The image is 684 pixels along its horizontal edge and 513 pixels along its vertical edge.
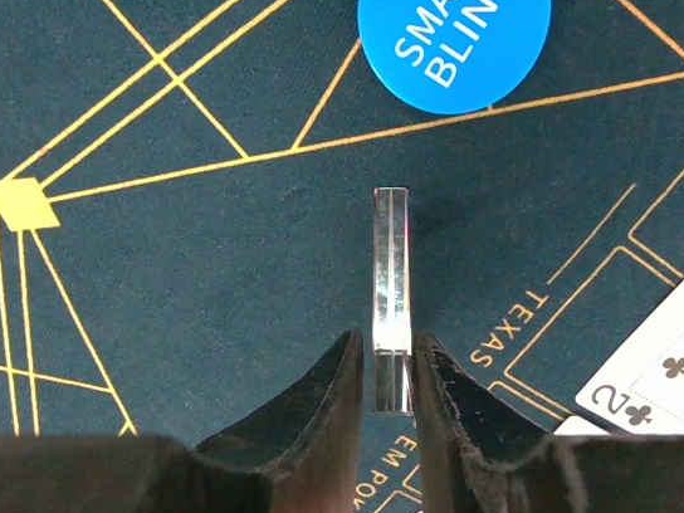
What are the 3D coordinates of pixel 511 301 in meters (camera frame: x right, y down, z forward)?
(0.057, 0.015, 0.177)

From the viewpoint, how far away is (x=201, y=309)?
0.607 ft

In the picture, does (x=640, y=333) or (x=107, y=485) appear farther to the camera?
(x=640, y=333)

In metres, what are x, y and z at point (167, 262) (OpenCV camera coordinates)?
(-0.055, 0.002, 0.179)

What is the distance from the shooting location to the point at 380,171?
0.163m

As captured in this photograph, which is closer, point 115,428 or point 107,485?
point 107,485

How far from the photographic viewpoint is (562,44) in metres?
0.146

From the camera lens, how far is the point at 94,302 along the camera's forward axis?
0.186 metres

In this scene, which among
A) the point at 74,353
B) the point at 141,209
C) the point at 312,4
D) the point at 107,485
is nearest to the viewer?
the point at 107,485

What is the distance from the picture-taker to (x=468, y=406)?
87 mm

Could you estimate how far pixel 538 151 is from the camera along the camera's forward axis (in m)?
0.157

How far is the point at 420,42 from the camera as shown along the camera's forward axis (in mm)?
143

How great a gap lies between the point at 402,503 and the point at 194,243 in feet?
0.433

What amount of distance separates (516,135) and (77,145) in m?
0.128

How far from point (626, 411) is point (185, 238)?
0.553ft

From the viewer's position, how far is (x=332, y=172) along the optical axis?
16.4cm

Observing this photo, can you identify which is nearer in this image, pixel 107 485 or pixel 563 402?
pixel 107 485

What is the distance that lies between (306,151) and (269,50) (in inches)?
1.13

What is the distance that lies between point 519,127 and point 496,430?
105mm

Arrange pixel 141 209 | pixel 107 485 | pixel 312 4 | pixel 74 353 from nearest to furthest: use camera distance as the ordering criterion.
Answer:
1. pixel 107 485
2. pixel 312 4
3. pixel 141 209
4. pixel 74 353

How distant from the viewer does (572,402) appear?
0.192 metres

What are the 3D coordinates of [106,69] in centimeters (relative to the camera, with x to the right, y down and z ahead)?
(-6.5, -5.1, 15.7)

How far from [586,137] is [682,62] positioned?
3.2 centimetres
